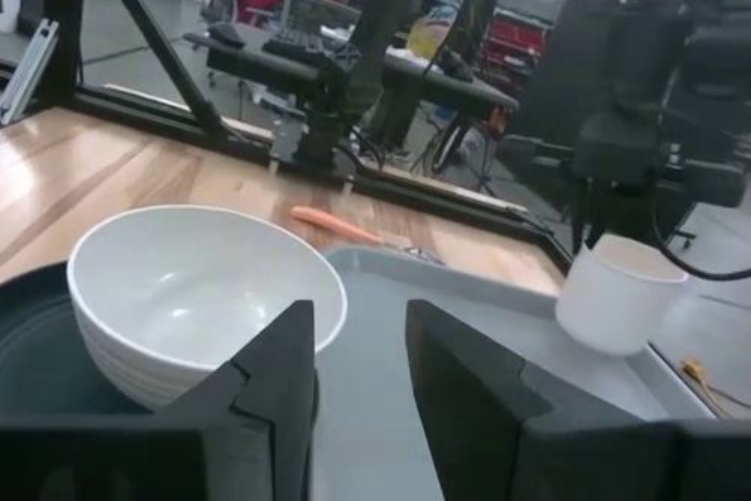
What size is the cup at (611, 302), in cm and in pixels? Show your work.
Actual size ≈ 10.6 cm
Edges: (581, 342), (654, 247)
Size in the image = √((654 − 581)² + (342 − 247)²) = 120 px
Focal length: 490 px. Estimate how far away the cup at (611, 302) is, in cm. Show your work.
Depth = focal length × actual size ÷ size in the image = 490 × 10.6 ÷ 120 = 43.3 cm
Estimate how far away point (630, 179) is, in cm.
39.5
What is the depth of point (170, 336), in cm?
30.0
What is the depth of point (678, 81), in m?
0.378
